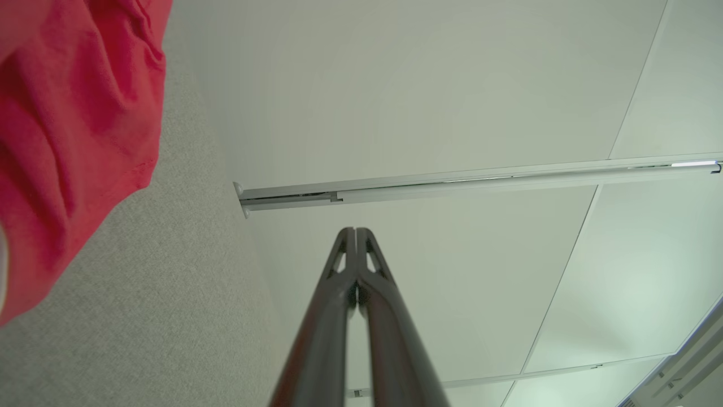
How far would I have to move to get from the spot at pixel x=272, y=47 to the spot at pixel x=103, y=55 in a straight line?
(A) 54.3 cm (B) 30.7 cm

(A) 54.3 cm

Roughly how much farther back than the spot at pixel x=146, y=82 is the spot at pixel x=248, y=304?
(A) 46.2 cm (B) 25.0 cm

(B) 25.0 cm

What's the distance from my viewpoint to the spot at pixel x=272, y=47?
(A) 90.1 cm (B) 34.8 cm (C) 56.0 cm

(C) 56.0 cm

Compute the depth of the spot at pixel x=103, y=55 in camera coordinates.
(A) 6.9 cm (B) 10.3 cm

(B) 10.3 cm

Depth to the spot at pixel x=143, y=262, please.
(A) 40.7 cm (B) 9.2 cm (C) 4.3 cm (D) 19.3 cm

(D) 19.3 cm

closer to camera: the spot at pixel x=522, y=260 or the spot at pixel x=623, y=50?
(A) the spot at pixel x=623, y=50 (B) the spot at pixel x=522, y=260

(A) the spot at pixel x=623, y=50

